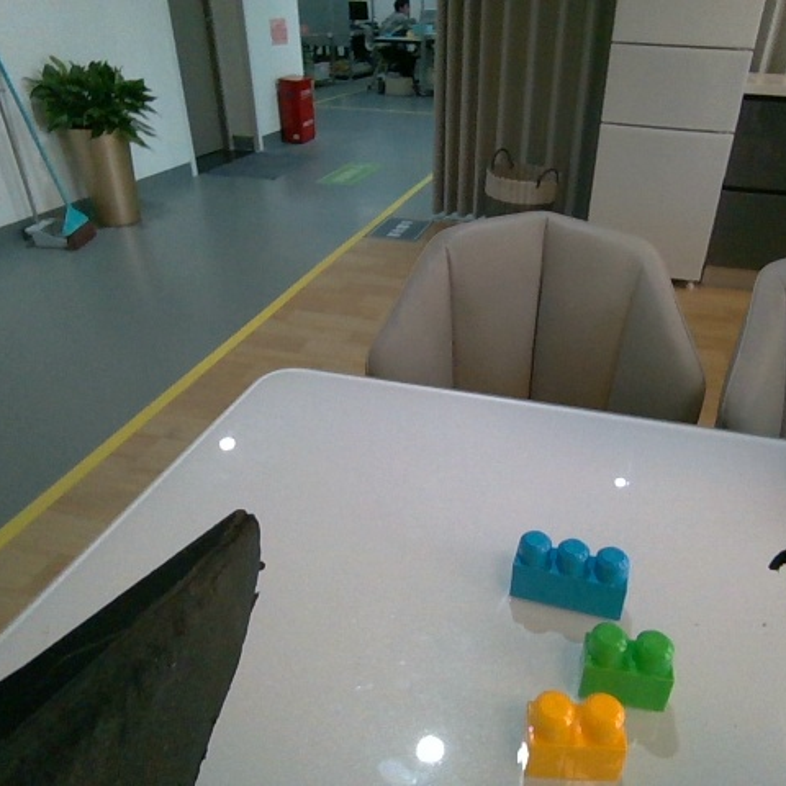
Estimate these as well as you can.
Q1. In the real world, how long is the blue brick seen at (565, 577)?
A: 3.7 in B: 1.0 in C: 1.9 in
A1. A

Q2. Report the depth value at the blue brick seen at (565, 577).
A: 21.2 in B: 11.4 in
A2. A

